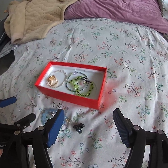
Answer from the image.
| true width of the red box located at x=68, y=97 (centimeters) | 10.7 |
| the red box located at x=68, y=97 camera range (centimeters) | 20.6 |
